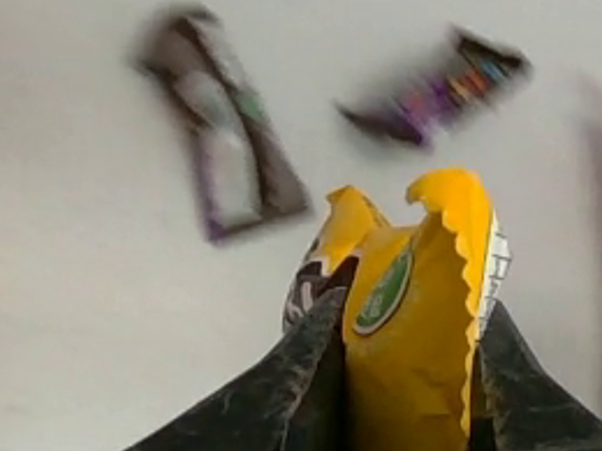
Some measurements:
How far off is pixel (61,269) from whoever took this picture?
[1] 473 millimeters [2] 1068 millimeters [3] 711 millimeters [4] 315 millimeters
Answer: 1
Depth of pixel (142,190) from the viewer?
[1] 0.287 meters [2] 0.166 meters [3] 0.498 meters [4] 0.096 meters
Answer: 3
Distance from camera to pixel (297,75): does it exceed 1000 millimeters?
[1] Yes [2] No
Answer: 2
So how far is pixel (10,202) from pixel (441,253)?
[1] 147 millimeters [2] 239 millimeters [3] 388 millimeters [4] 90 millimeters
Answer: 3
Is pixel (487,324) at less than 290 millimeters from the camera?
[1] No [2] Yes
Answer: 2
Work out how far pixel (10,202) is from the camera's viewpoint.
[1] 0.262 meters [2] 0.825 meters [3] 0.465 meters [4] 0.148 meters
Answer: 3
